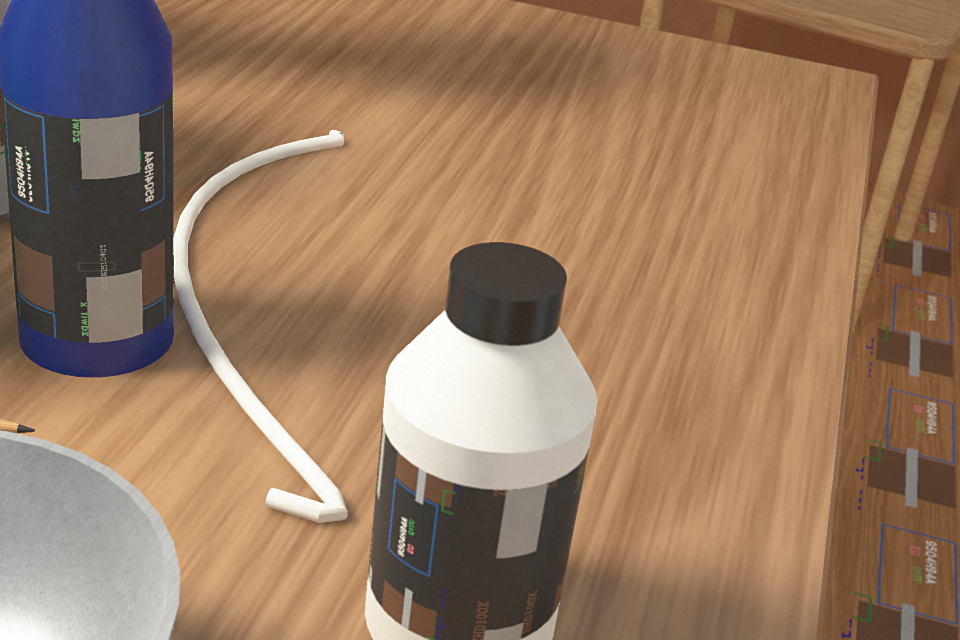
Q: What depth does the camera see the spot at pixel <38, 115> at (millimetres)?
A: Roughly 446 mm
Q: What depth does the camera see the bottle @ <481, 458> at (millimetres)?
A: Roughly 351 mm
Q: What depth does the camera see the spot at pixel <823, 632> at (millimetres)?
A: Roughly 1509 mm
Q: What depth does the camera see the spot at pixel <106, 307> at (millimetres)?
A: Roughly 484 mm
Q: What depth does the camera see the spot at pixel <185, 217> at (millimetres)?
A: Roughly 592 mm
